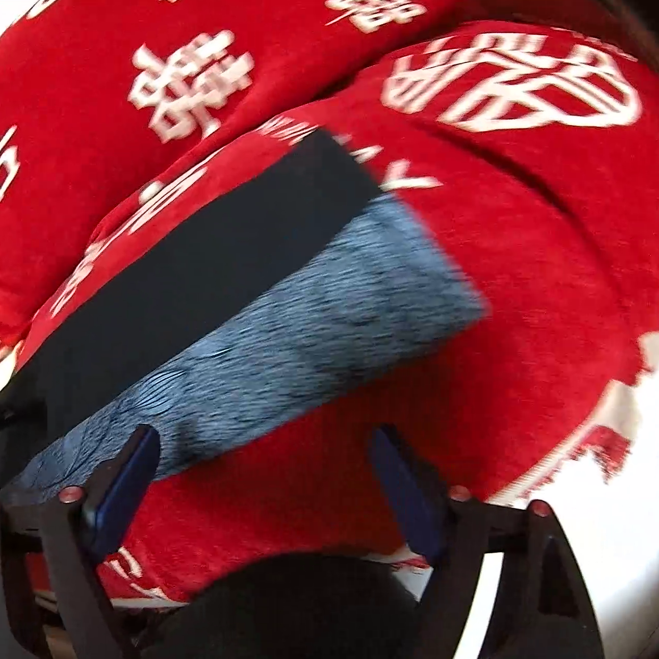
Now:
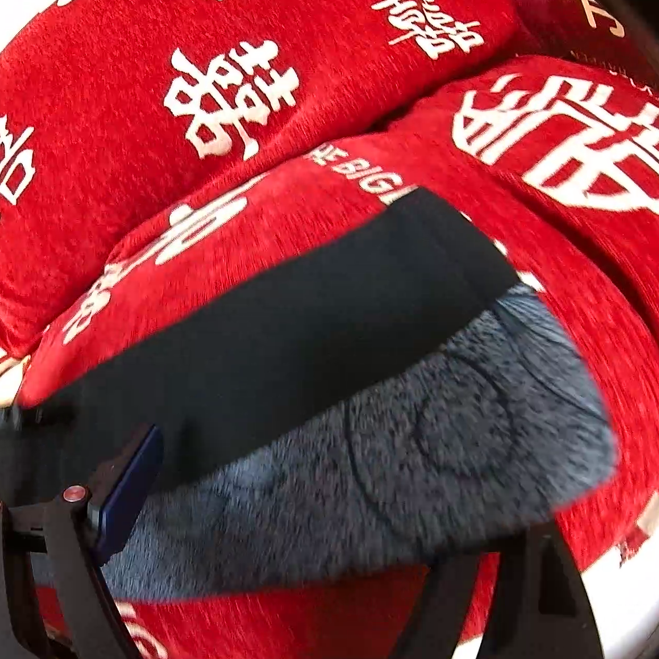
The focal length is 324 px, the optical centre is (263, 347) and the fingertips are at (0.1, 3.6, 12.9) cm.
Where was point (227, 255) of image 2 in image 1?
[184, 210]
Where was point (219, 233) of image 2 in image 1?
[180, 198]
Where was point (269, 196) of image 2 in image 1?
[221, 162]
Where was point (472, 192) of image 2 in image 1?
[383, 133]
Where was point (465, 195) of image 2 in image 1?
[376, 136]
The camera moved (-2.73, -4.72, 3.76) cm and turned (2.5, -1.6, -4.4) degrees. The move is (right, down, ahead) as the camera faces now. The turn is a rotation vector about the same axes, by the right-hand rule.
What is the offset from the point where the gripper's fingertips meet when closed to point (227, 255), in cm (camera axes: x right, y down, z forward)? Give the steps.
In image 1: (184, 210)
Lens distortion: too large to triangulate
Depth: about 25.0 cm
Right of the camera: about -2.9 cm
Down from the camera: about -7.4 cm
From the fingertips = (right, down, depth) - fingertips = (-2.9, -7.4, 25.0) - (0.1, 3.6, 12.9) = (-3.0, -11.0, 12.1) cm
Would the fingertips close on that exact spot? no
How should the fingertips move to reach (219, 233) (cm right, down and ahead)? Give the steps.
In image 1: (180, 198)
Lens distortion: too large to triangulate
Depth: about 28.8 cm
Right of the camera: about -4.1 cm
Down from the camera: about -10.7 cm
From the fingertips = (right, down, depth) - fingertips = (-4.1, -10.7, 28.8) - (0.1, 3.6, 12.9) = (-4.2, -14.3, 15.9) cm
Would the fingertips close on that exact spot? no
